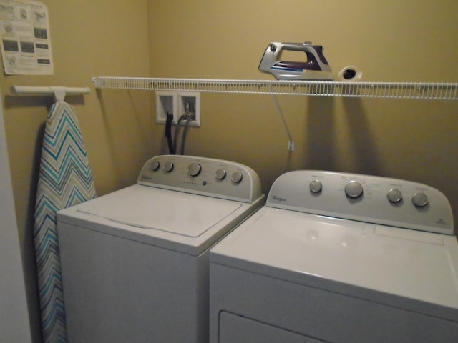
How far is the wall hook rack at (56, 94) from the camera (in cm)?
125.7
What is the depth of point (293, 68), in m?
1.229
